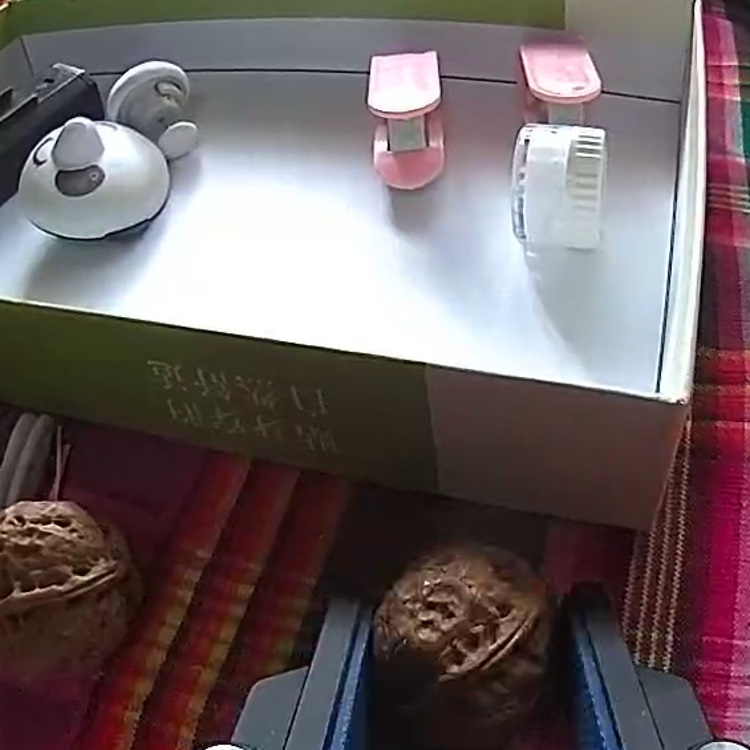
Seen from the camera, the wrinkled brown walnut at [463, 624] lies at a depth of 10 cm.
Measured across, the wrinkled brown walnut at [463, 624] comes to 2 cm.
